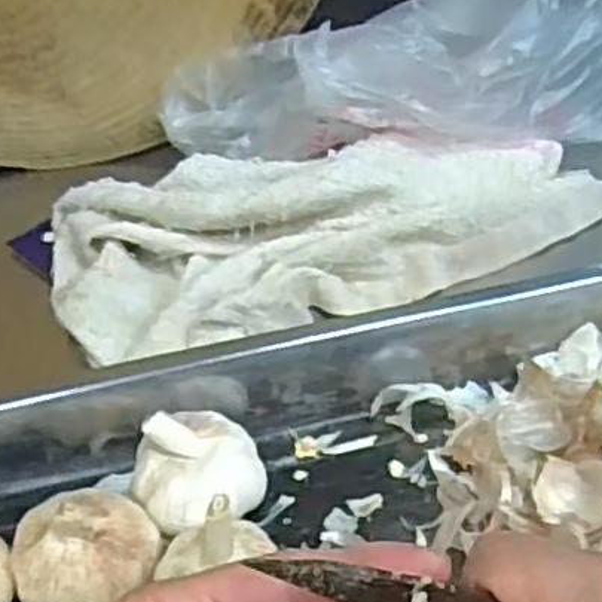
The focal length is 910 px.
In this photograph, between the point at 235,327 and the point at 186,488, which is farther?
the point at 235,327

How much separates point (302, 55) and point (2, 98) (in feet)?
0.708

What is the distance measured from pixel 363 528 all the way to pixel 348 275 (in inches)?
6.76

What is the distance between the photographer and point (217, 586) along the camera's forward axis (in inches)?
9.14

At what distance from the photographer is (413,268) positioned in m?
0.532

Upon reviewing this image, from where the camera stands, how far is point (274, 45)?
23.73 inches

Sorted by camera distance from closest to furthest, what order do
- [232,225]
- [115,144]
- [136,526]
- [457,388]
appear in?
[136,526] < [457,388] < [232,225] < [115,144]

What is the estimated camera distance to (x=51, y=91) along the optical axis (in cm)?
62.9

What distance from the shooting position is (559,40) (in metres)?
0.533

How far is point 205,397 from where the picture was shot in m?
0.439

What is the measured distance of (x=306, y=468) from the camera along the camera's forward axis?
0.435m

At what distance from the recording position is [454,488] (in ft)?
1.375

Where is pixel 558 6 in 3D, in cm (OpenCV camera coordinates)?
(15.1, -17.2, 52.7)

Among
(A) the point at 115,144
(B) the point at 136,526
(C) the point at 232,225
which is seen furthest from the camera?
(A) the point at 115,144

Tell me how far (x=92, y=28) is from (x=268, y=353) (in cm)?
28.2

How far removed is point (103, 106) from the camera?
637 millimetres

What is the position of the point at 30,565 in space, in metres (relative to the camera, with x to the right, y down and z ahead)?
(-0.109, 0.107, 0.374)

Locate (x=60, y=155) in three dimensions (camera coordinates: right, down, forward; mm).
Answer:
(-167, -101, 660)

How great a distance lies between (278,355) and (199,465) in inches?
2.75

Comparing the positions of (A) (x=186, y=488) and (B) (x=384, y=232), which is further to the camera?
(B) (x=384, y=232)

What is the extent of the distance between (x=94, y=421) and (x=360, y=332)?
0.468ft

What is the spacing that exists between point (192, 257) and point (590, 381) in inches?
9.37
